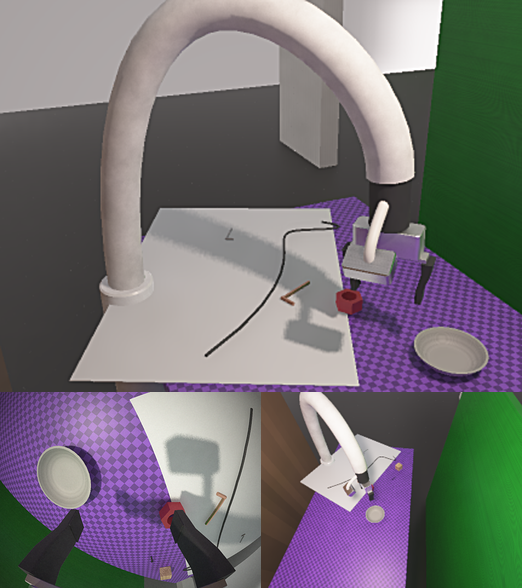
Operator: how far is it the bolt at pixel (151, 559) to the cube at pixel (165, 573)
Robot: approximately 82 mm
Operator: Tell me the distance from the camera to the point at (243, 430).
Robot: approximately 107 mm
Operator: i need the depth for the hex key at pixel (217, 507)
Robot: approximately 172 mm
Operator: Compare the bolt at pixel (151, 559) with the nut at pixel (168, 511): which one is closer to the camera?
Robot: the nut
